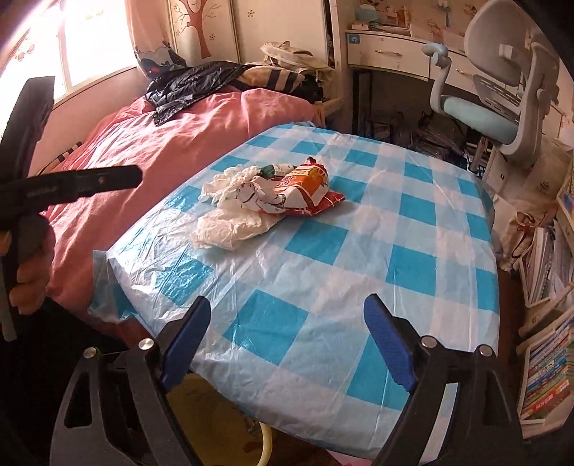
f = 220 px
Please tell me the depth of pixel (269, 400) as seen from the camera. It's about 0.130 metres away.
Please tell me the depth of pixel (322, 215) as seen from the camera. It's about 0.270 metres away.
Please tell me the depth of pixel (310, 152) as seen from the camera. It's about 0.398 metres away.
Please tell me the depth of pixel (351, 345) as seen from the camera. It's about 0.157 metres away.
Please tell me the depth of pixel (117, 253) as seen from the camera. It's about 0.248 metres away.
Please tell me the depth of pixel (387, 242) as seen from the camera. It's about 0.230 metres away.
